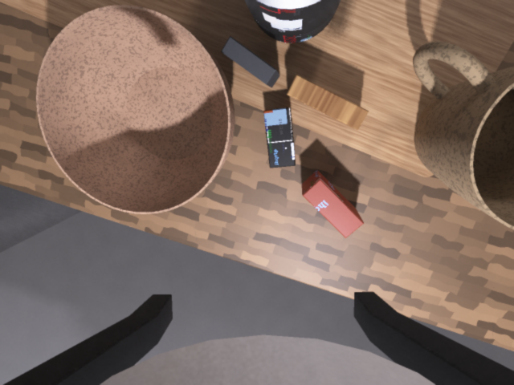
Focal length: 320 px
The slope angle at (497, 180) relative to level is 84°.
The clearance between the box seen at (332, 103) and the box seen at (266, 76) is 1.4 centimetres.
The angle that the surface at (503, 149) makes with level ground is 0°.
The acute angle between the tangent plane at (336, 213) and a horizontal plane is 0°.
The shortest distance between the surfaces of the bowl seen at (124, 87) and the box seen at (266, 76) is 0.6 centimetres.
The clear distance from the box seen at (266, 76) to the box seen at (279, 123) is 1.8 centimetres.
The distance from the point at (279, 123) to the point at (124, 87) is 14.6 centimetres.
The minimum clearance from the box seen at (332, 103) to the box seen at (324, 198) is 4.7 centimetres.
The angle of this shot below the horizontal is 73°.
